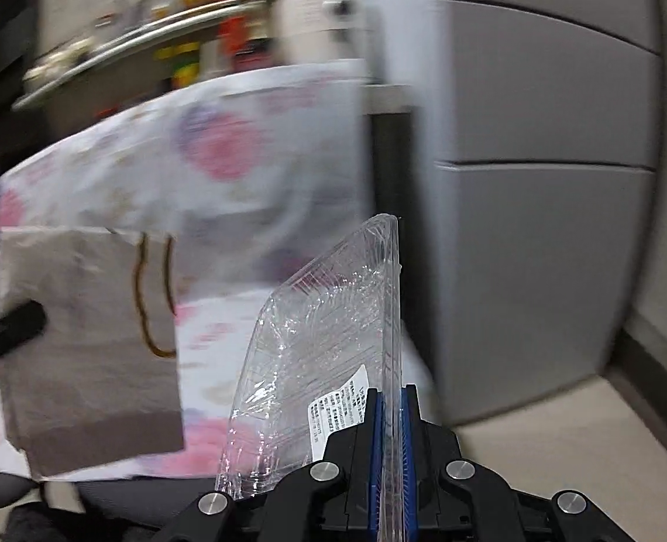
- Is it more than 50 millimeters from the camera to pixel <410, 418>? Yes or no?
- yes
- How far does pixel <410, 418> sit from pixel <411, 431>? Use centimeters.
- About 0.6 centimeters.
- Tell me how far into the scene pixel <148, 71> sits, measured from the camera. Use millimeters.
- 825 millimeters.
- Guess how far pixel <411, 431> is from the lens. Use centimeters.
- I'd estimate 9.0 centimeters.
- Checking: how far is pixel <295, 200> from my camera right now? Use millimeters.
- Roughly 535 millimeters.
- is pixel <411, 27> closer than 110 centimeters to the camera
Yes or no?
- yes
